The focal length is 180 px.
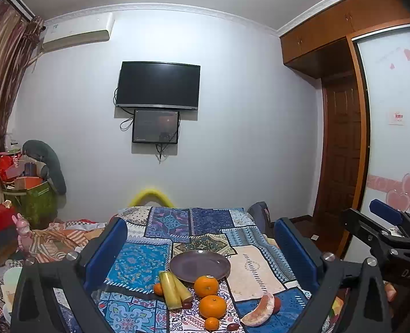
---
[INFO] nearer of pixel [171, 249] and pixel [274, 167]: pixel [171, 249]
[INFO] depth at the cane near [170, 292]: 342 millimeters
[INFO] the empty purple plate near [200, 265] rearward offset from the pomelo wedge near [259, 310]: 218 millimeters
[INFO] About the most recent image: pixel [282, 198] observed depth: 1966 millimeters
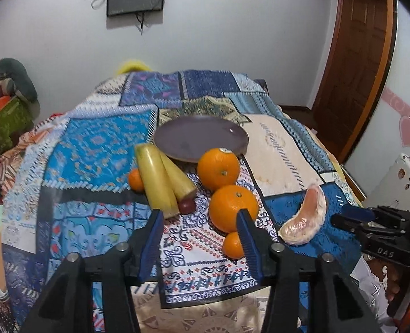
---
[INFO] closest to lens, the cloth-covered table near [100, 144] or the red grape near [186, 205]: the red grape
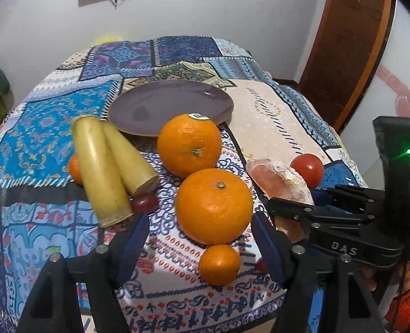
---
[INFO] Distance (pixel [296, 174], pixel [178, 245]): 138 millimeters
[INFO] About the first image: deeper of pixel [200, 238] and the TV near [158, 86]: the TV near [158, 86]
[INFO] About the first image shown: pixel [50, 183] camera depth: 1128 millimeters
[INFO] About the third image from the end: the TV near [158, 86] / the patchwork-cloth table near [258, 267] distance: 1466 millimeters
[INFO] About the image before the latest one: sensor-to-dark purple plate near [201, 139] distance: 367 millimeters
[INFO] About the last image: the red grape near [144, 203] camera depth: 158 millimeters
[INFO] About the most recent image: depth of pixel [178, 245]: 143 millimeters
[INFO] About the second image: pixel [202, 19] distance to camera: 997 millimeters
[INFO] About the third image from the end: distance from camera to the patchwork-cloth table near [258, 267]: 505 millimeters
